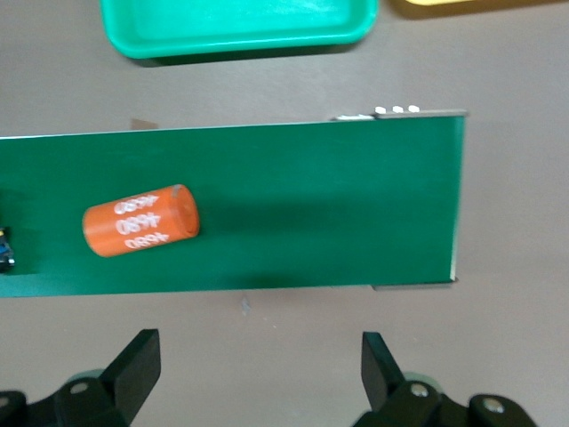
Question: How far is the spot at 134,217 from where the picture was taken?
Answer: Estimated at 25.3 centimetres.

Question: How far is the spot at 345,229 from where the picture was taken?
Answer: Estimated at 30.8 centimetres.

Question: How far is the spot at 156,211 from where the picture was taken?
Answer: Estimated at 25.1 centimetres.

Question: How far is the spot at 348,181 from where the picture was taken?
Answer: Estimated at 30.0 centimetres.

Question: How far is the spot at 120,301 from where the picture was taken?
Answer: Estimated at 40.7 centimetres.

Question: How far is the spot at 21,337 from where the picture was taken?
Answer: Estimated at 42.1 centimetres.

